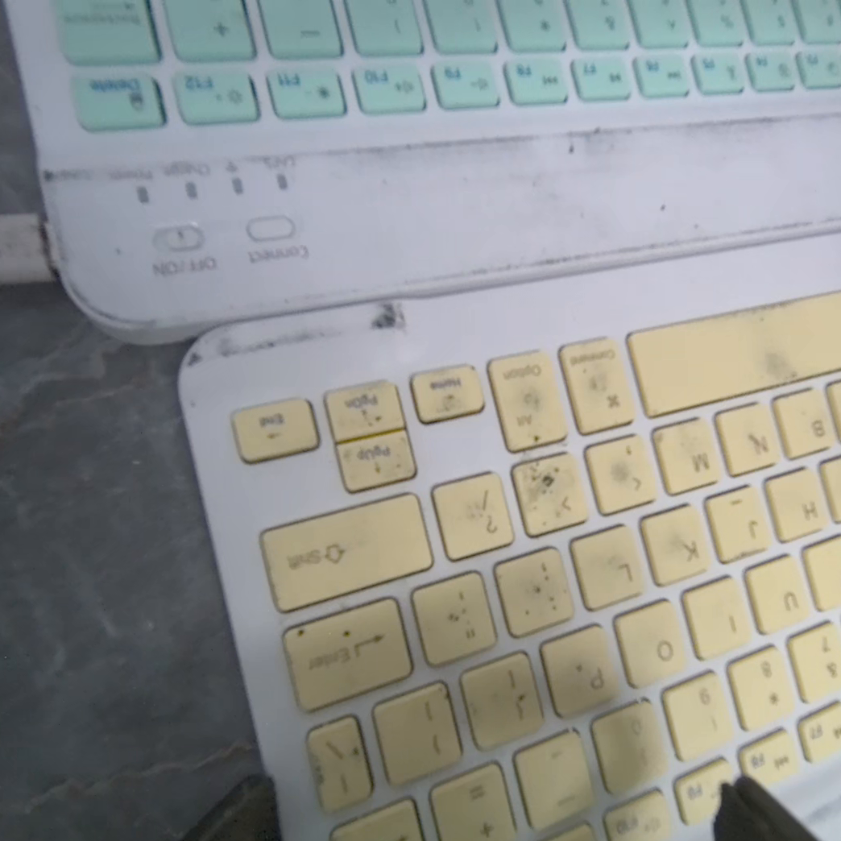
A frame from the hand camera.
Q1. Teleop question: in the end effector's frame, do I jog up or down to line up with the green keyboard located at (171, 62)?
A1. up

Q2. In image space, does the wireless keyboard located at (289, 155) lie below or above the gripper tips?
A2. above

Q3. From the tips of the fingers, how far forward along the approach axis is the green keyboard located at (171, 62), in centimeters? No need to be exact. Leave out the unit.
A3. 6

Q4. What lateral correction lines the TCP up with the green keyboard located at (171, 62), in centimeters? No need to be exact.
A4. left 6

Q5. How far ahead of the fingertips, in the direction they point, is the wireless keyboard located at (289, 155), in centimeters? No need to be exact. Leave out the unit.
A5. 6

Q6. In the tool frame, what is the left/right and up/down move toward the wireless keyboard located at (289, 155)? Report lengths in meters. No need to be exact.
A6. left 0.04 / up 0.09

